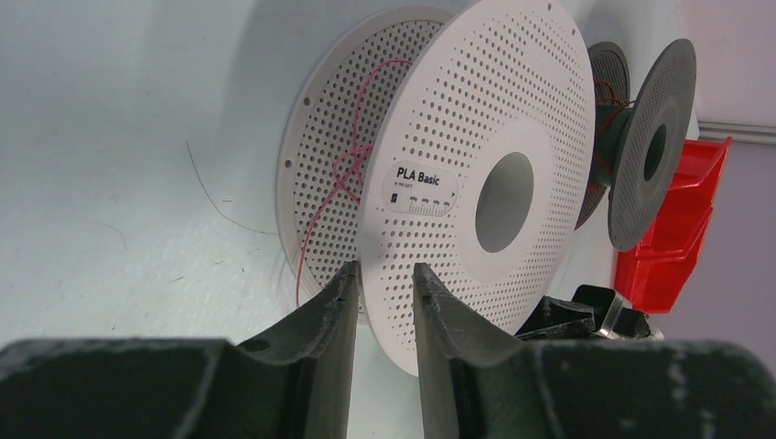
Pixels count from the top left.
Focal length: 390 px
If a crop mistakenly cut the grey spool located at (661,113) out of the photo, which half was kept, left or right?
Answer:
left
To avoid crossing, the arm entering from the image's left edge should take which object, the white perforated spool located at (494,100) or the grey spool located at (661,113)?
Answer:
the white perforated spool
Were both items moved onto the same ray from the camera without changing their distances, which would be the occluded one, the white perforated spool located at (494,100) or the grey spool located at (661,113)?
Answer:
the grey spool
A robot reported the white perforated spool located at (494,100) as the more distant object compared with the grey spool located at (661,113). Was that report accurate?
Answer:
no
